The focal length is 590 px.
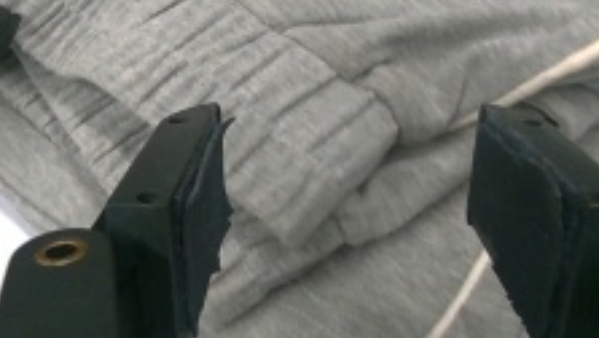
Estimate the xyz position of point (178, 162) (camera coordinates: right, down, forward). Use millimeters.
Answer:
(-17, -1, 84)

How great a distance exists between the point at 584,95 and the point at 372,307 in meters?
0.074

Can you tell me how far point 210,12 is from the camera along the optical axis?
15.2 centimetres

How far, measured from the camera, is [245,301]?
144mm

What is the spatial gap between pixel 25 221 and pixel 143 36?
0.241 ft

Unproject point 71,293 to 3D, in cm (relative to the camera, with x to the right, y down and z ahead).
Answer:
(-2.5, 1.3, 6.4)

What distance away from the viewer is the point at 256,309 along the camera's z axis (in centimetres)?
15.0

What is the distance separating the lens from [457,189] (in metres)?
0.158

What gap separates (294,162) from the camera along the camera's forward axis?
5.34 inches

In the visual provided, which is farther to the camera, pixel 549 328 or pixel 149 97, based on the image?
pixel 149 97

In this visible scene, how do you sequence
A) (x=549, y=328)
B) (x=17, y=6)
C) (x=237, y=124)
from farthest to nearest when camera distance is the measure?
1. (x=17, y=6)
2. (x=237, y=124)
3. (x=549, y=328)

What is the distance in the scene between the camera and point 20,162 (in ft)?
0.598

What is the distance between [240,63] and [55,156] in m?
0.075

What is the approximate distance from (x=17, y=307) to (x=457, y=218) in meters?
0.117

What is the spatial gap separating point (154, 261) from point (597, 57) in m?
0.105

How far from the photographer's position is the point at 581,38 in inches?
5.14

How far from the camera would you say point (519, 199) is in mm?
87

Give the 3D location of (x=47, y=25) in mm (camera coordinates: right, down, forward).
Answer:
(-74, -42, 168)

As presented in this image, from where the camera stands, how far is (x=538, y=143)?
87mm

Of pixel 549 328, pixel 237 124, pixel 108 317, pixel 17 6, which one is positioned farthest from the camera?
pixel 17 6

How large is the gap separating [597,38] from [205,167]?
0.095 m

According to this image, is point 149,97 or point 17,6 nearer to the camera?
point 149,97

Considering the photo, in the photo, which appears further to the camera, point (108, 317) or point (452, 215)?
point (452, 215)
